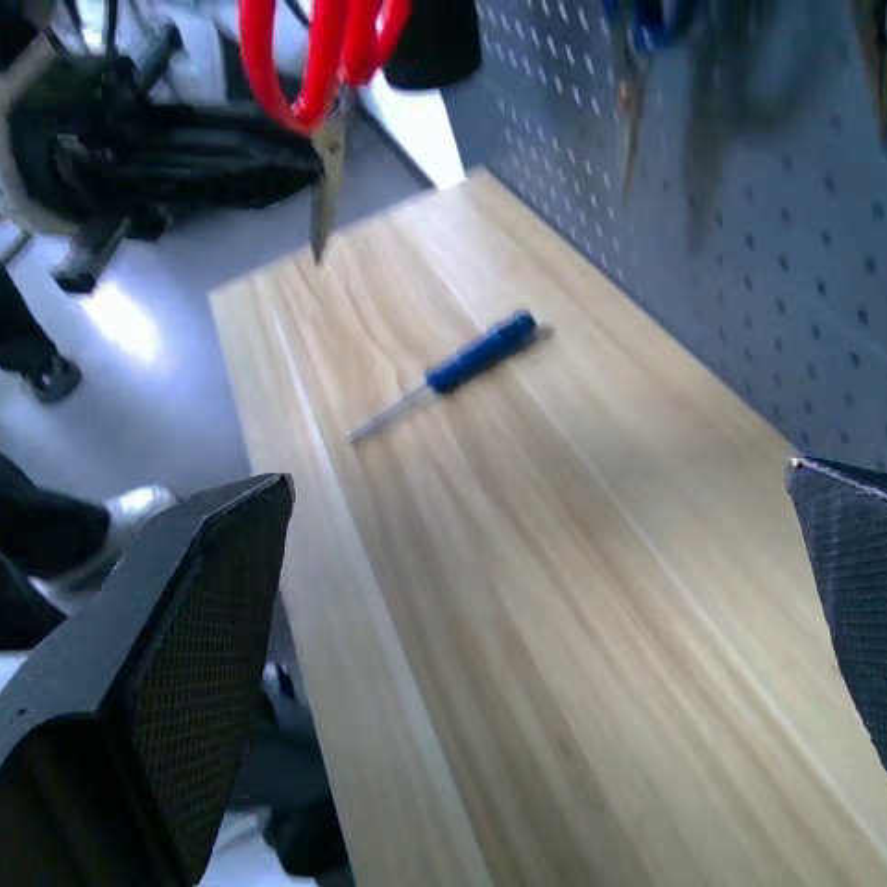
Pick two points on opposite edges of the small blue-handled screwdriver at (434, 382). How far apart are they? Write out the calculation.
Physical size ≈ 14.9 cm
Edge pixels: (350, 434), (534, 321)
Size in the image = √((534 − 350)² + (434 − 321)²) = 216 px
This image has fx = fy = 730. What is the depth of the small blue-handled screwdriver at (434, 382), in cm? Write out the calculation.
Distance = focal length × physical size ÷ size in the image = 730 × 14.9 ÷ 216 = 50.4 cm
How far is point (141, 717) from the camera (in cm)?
6.1
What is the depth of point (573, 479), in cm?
41.7
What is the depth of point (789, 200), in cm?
29.8
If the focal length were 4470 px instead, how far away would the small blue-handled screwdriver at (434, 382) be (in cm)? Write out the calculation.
Distance = focal length × physical size ÷ size in the image = 4470 × 14.9 ÷ 216 = 308.3 cm
